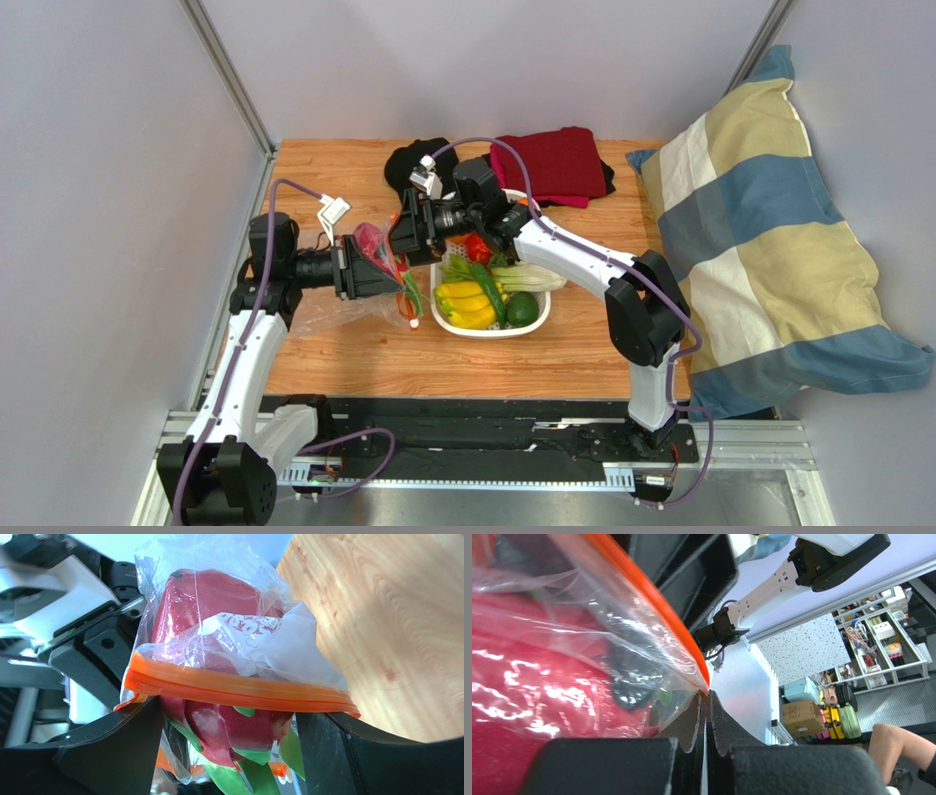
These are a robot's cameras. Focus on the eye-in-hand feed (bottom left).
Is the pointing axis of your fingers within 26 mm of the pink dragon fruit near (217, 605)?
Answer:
no
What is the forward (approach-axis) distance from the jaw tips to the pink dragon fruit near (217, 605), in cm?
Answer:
1.4 cm
